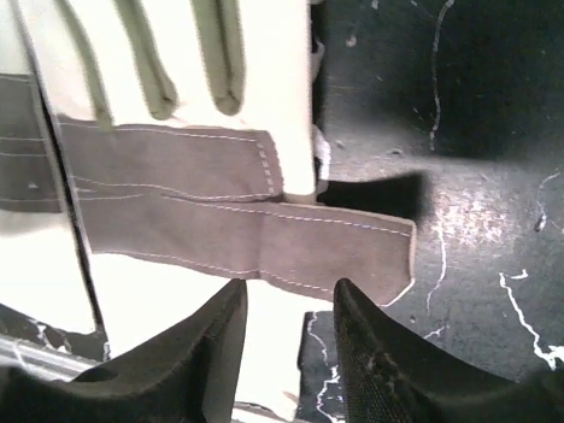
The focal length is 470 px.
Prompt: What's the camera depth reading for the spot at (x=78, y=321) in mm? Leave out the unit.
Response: 313

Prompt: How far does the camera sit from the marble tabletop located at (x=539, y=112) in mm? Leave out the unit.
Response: 158

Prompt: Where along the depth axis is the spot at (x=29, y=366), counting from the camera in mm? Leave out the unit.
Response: 370

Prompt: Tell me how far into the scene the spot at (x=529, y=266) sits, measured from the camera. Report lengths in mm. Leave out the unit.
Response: 182

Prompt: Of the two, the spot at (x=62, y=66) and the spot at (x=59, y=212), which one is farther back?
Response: spot at (x=59, y=212)

